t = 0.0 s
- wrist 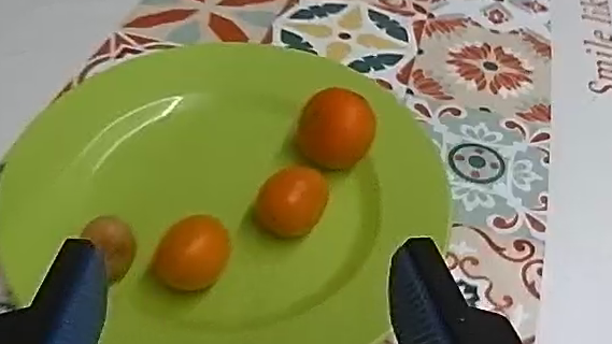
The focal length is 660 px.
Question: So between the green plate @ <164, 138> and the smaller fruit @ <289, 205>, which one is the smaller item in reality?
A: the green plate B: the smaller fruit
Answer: B

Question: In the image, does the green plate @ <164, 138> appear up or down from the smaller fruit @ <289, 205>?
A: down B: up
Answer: B

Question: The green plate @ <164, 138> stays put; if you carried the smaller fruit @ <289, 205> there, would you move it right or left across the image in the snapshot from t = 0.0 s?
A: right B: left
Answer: B

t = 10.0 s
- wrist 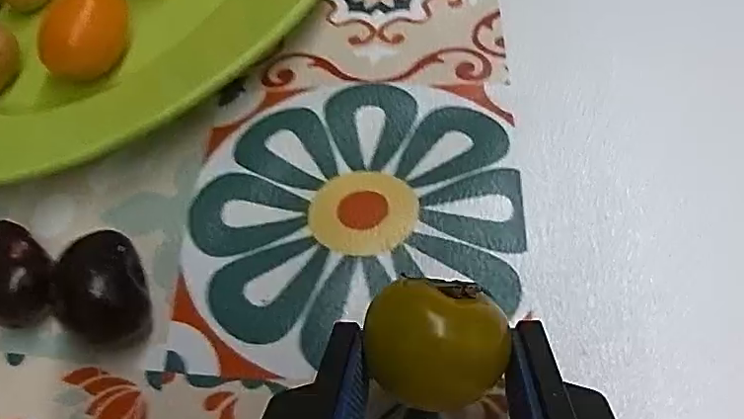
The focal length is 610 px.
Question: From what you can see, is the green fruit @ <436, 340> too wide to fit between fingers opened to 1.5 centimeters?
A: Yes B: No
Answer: A

